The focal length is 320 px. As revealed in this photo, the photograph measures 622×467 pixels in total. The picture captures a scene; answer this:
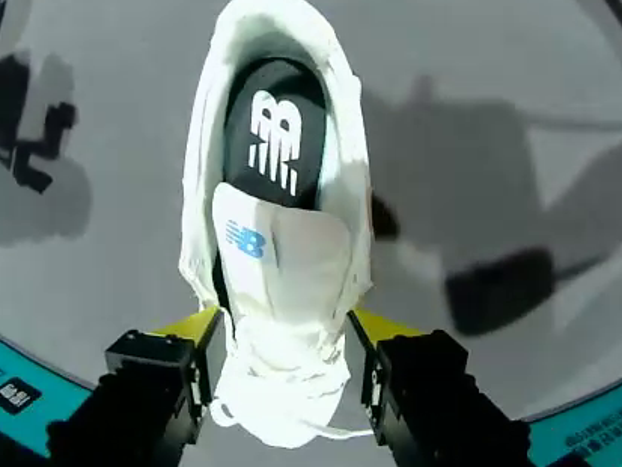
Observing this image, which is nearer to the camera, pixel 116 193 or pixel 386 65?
pixel 386 65

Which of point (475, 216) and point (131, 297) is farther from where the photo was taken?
point (131, 297)

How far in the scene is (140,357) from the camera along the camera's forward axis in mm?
67

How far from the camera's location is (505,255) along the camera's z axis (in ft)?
0.742

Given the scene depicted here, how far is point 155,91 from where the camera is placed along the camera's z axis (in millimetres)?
213

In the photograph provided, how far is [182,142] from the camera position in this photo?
0.219m

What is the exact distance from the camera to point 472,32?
19.5 centimetres

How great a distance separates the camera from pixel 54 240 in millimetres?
239

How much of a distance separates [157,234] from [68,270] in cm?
12.0

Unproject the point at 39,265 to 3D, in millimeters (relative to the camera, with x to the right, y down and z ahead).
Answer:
(-283, 45, 245)

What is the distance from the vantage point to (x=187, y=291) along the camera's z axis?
240 mm

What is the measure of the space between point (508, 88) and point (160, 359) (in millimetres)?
279

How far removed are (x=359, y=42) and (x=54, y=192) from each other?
30.2 cm

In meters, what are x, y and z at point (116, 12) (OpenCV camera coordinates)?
(-0.179, -0.197, 0.199)

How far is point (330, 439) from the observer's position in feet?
0.858

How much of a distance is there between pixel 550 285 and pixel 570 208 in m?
0.071
